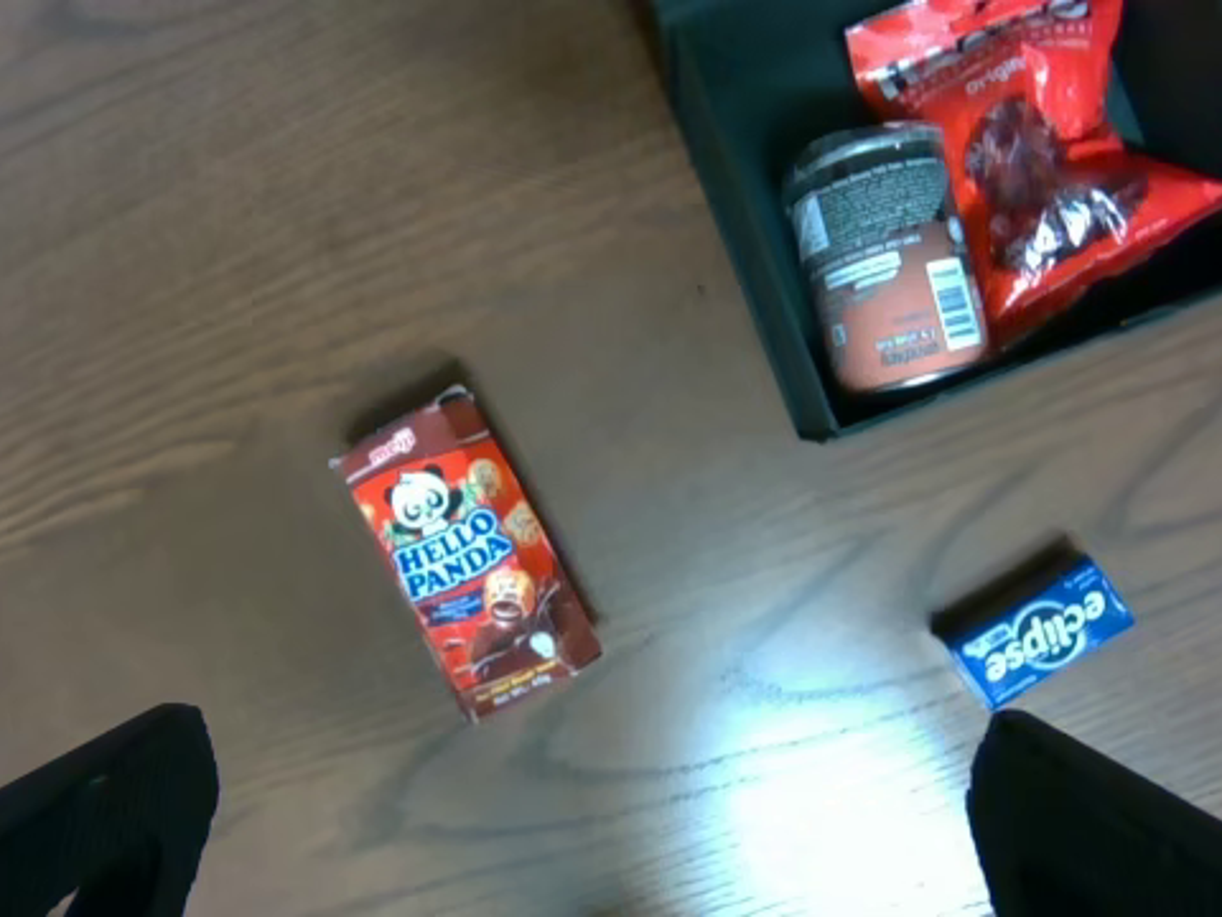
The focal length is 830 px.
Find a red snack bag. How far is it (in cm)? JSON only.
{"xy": [989, 67], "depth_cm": 35.3}
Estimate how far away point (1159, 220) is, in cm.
33.5
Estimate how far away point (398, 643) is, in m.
0.438
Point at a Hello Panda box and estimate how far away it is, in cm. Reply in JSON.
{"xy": [434, 482], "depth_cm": 38.5}
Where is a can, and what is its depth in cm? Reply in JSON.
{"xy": [874, 220], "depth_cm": 33.4}
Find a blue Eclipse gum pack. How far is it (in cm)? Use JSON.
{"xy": [1055, 625], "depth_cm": 37.6}
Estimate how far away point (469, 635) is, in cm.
39.2
